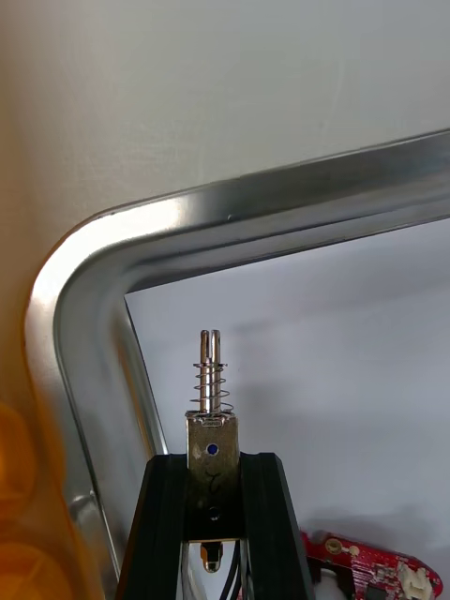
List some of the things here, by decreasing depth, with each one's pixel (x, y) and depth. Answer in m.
1. white paper sheet: [337, 357], 0.133 m
2. red circuit board: [374, 569], 0.129 m
3. silver metal tray: [84, 356], 0.118 m

